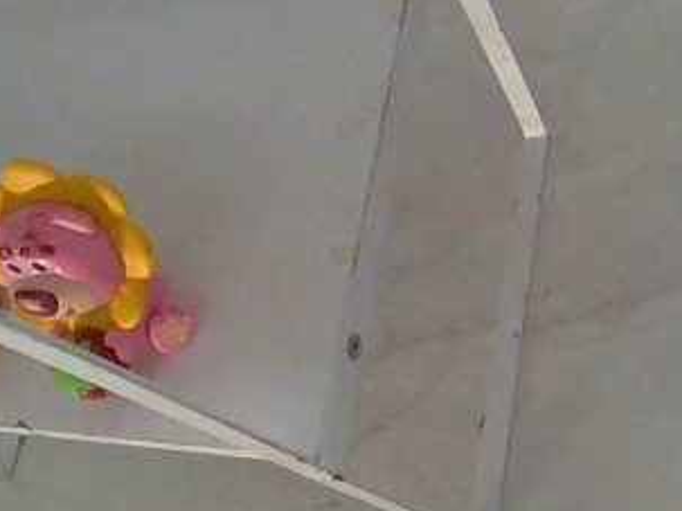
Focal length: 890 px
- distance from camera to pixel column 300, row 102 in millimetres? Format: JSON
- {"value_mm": 295}
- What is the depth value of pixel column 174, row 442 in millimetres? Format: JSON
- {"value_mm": 263}
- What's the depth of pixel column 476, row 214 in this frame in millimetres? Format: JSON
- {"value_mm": 440}
